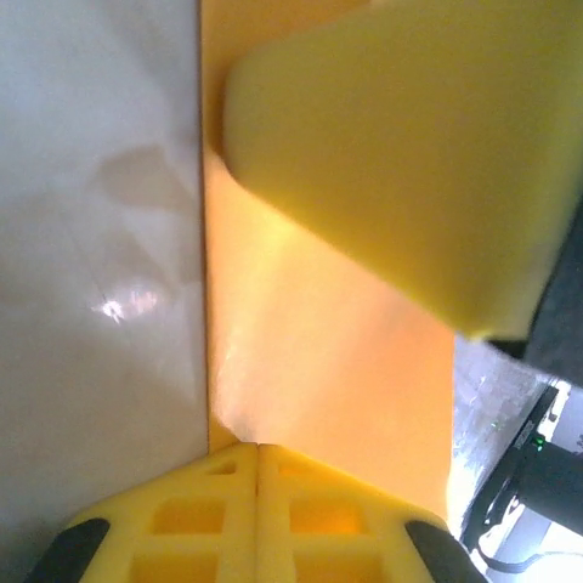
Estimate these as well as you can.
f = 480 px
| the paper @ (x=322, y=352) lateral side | Right |
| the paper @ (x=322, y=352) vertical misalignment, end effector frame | Up: 1.6 centimeters |
